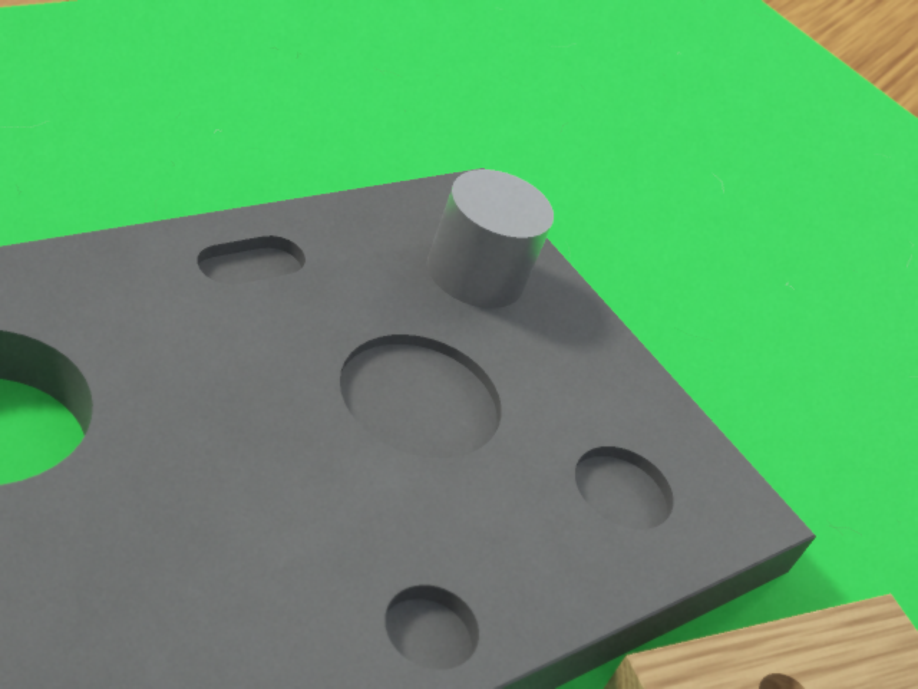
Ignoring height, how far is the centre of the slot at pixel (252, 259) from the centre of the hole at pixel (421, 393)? 5.4 cm.
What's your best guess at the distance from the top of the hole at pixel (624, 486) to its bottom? 0.4 cm.
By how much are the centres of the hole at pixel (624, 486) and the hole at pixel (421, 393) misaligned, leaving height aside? 4.9 cm.
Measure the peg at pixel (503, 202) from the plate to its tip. 2.3 cm.
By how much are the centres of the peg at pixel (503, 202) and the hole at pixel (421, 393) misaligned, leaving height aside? 4.8 cm.
